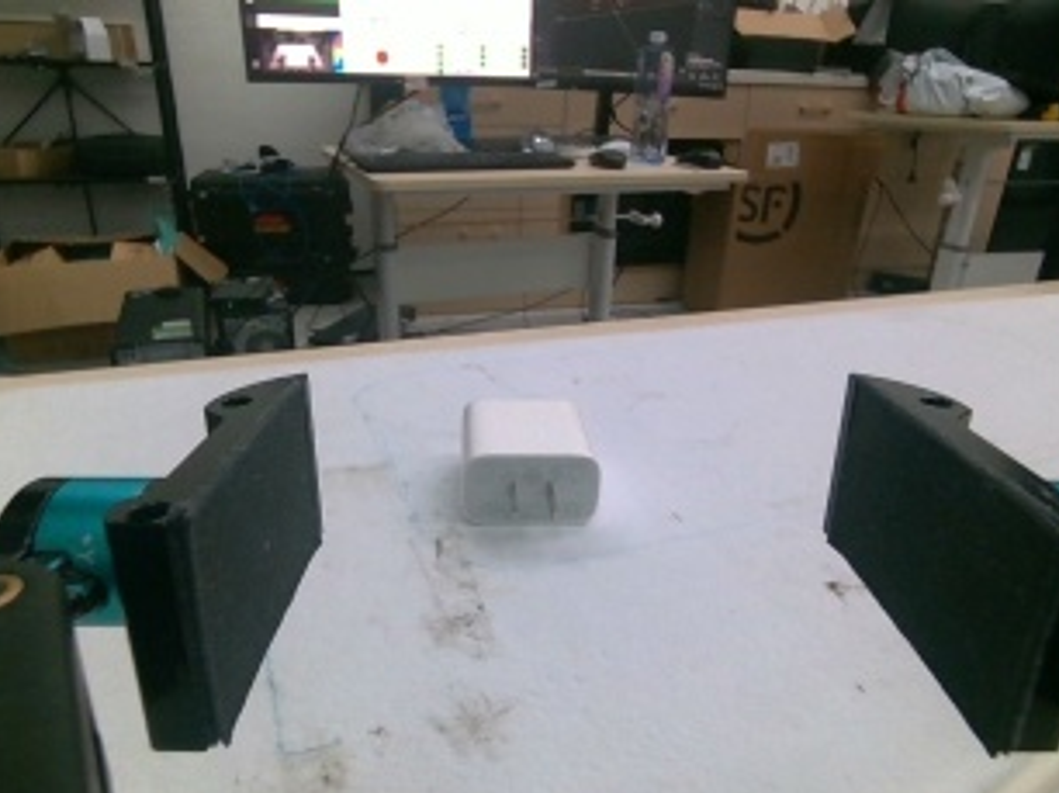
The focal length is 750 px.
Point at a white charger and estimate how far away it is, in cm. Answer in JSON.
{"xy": [531, 469], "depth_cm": 25.4}
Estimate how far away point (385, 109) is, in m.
1.67
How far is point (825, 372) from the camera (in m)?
0.41
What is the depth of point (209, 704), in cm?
7.2
